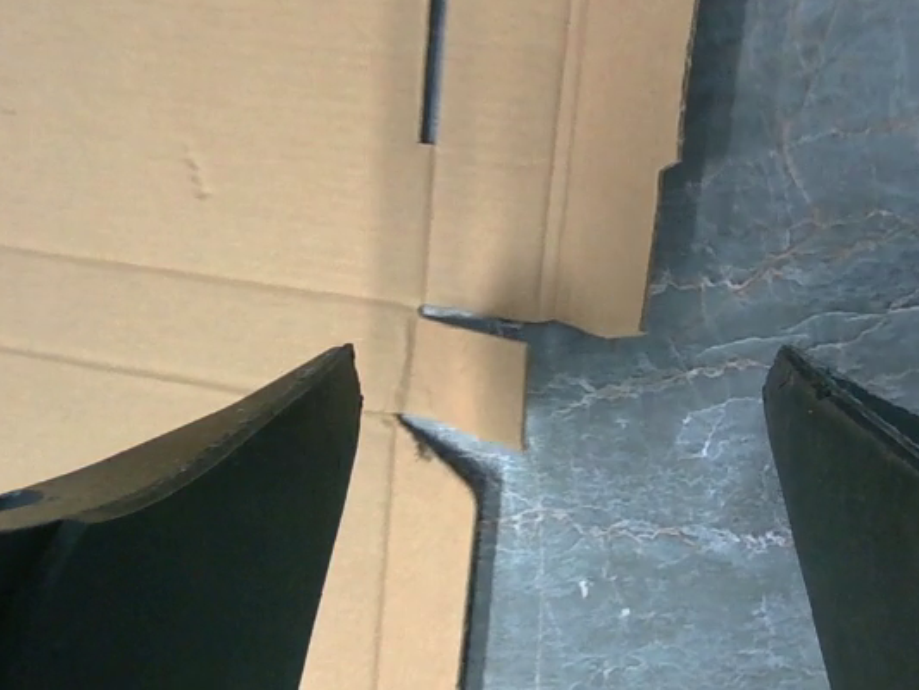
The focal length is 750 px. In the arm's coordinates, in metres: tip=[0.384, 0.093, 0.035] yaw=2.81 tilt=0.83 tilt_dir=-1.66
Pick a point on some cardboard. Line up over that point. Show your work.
Cardboard: at (159, 207)
Going straight down, the gripper lands at: (594, 337)
Offset right in the image ≈ -0.125 m
Offset up in the image ≈ 0.032 m
Image right, in the arm's axes = (cos(yaw), sin(yaw)) = (cos(2.81), sin(2.81)) = (-0.946, 0.326)
Image up, in the arm's axes = (-sin(yaw), cos(yaw)) = (-0.326, -0.946)
Move = offset right × image right + offset up × image up = -0.125 × (-0.946, 0.326) + 0.032 × (-0.326, -0.946) = (0.108, -0.071) m
Goal = tip + move = (0.384, 0.093) + (0.108, -0.071) = (0.492, 0.022) m
Length of the move = √(0.108² + (-0.071)²) = 0.129 m
Lined up to begin with (within 0.02 m)? 0.129 ≥ 0.02, so no
